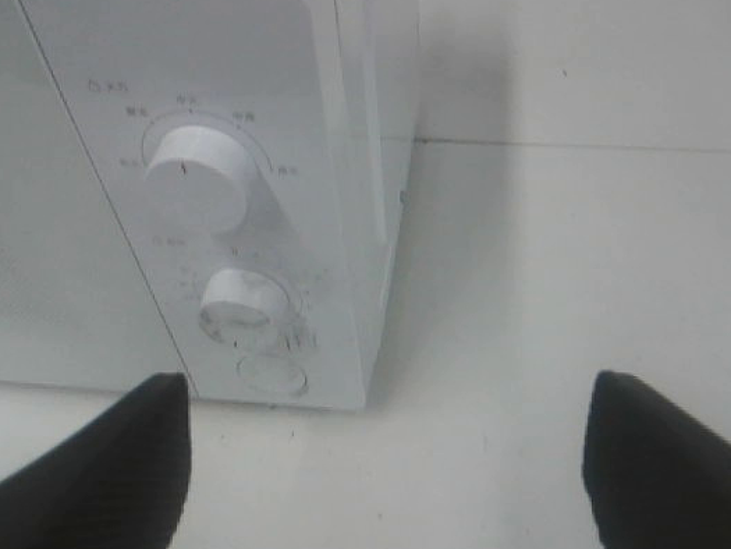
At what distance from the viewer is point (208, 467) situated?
1.257 ft

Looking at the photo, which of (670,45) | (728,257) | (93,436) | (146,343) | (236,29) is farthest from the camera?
(670,45)

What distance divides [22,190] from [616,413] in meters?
0.257

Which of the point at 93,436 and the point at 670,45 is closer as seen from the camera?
the point at 93,436

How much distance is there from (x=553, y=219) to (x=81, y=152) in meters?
0.326

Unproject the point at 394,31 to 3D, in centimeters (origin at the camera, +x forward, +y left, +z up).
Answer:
(39.4, -1.7, 14.0)

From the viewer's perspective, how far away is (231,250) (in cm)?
29.3

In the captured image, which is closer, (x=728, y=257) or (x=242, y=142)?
(x=242, y=142)

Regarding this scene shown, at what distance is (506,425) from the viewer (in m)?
0.384

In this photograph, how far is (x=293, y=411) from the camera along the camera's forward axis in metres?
0.401

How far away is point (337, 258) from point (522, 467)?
163 mm

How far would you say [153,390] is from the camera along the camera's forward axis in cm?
10.8

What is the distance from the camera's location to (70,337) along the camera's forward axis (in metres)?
0.365

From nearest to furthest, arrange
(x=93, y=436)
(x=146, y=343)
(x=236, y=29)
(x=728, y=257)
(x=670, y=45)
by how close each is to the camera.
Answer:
(x=93, y=436) < (x=236, y=29) < (x=146, y=343) < (x=728, y=257) < (x=670, y=45)

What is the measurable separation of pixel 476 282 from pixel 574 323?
0.219 feet

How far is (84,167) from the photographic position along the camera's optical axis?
27.0 cm

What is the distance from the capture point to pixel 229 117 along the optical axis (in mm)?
242

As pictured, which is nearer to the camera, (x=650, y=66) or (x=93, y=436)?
(x=93, y=436)

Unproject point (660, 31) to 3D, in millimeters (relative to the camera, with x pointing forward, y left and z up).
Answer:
(634, -275, 226)

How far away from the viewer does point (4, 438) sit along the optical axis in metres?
0.405

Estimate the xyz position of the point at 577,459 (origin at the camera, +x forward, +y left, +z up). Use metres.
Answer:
(0.368, -0.111, -0.097)

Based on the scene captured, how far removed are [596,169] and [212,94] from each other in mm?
362

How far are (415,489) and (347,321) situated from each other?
4.14 inches
